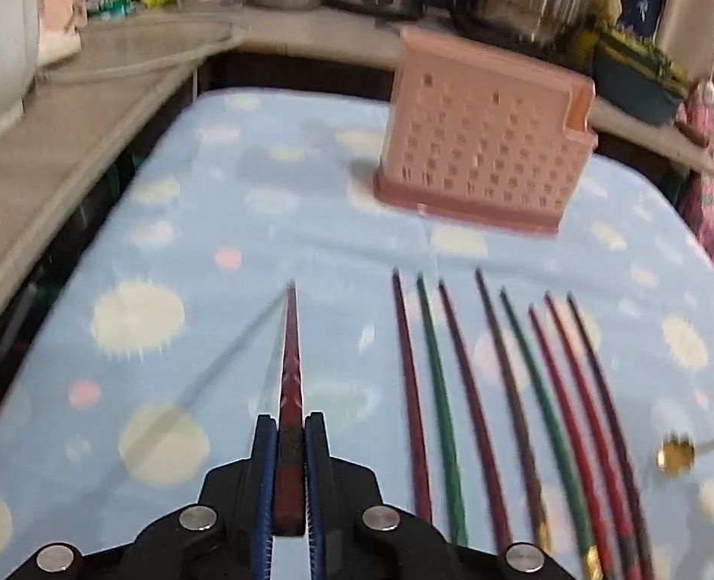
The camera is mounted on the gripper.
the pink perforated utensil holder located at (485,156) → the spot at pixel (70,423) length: 358 mm.
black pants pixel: No black pants in view.
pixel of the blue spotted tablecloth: (213,177)
